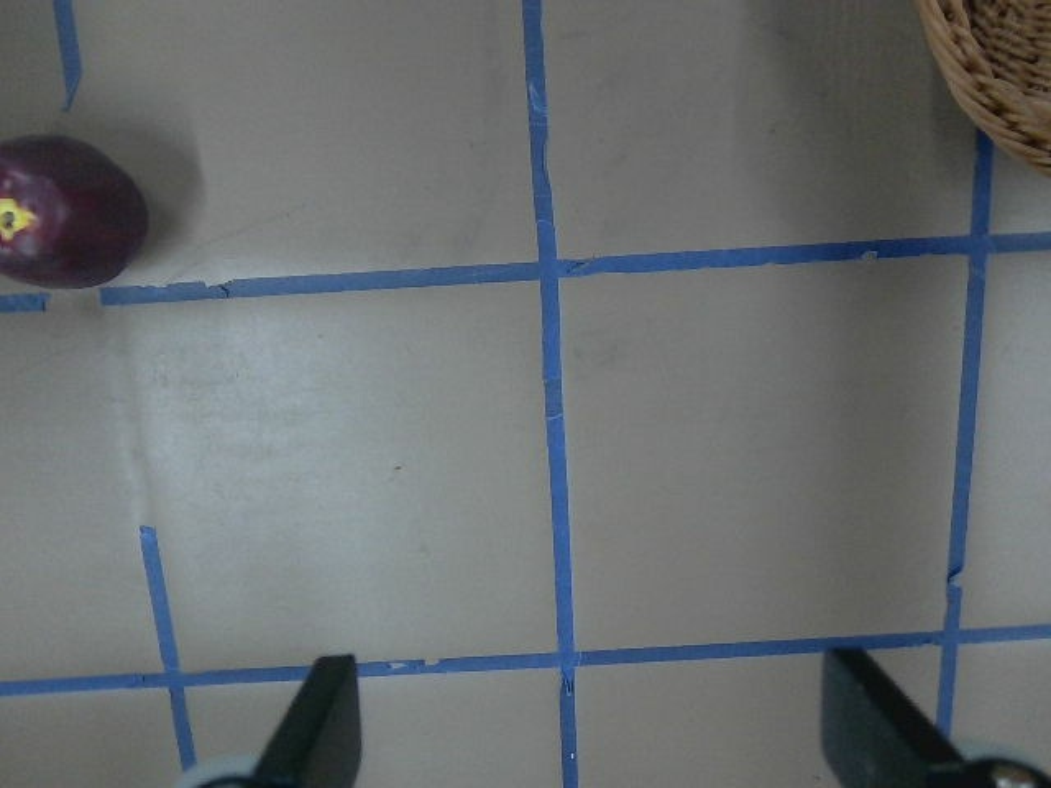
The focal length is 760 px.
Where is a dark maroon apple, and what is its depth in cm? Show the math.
Position in the image: (74, 220)
Edge pixels: (73, 140), (73, 286)
Size in pixels = 286 - 140 = 146 px
Real size ~ 7.2 cm
Distance = focal length * real size / size in pixels = 760 * 7.2 / 146 = 37.5 cm
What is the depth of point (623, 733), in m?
0.483
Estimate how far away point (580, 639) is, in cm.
46.8
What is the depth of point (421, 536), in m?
0.453
